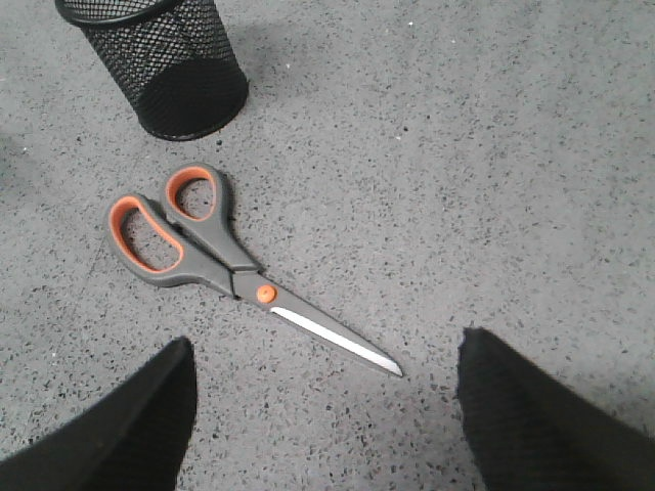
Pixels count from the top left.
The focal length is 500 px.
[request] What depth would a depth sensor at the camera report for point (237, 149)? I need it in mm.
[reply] 338
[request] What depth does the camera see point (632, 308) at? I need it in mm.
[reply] 240
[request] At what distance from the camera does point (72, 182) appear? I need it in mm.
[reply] 346
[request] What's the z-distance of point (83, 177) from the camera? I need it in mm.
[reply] 346
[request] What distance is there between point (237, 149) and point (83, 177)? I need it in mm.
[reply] 109
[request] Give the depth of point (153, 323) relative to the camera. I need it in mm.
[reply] 278
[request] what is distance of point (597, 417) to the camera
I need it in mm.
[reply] 77
